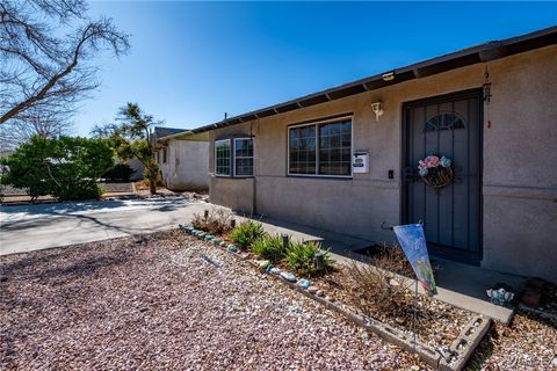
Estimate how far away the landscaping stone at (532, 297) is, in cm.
306.1
